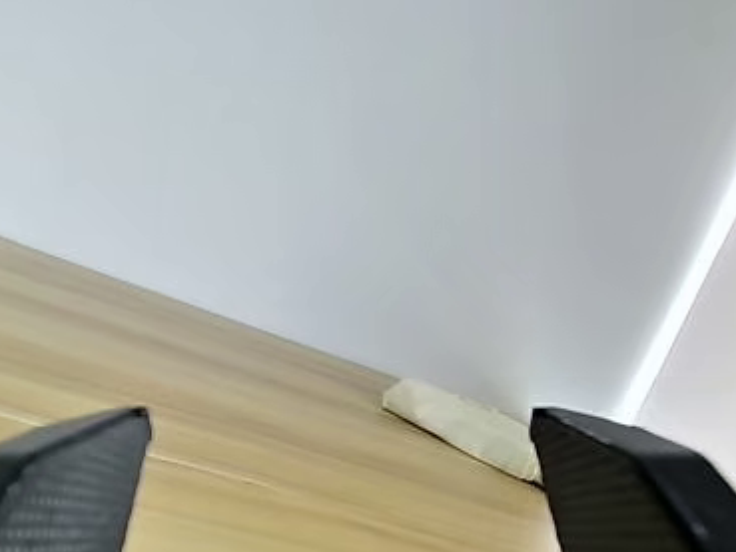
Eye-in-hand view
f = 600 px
Please report the distance between the lens and point (433, 339). [metres] Answer in JSON. Answer: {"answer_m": 0.784}
What's the distance from my viewpoint to point (16, 212)? [metres] Answer in JSON. Answer: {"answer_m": 0.581}
Please determine how far apart point (715, 319) and point (565, 128) are. [metres] Answer in JSON. Answer: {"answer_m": 0.315}
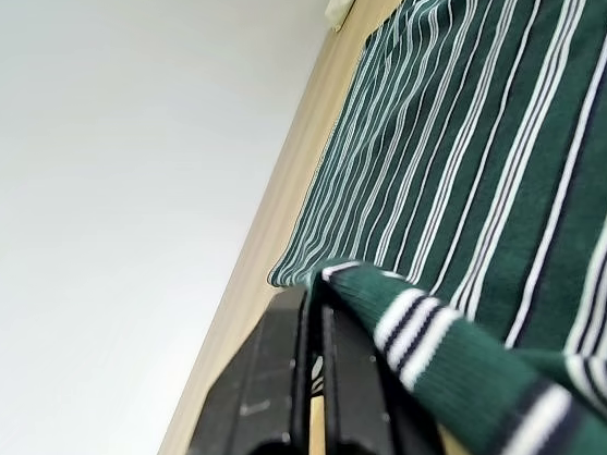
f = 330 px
Please report the distance between the lens and point (398, 316). [metres] Answer in JSON. Answer: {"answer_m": 0.063}
What's the distance from my viewpoint to point (591, 268)? [metres] Answer in JSON. Answer: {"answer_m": 0.100}
Please determine how far apart point (398, 316) and point (591, 268) are. [metres] Answer in JSON. Answer: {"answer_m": 0.080}
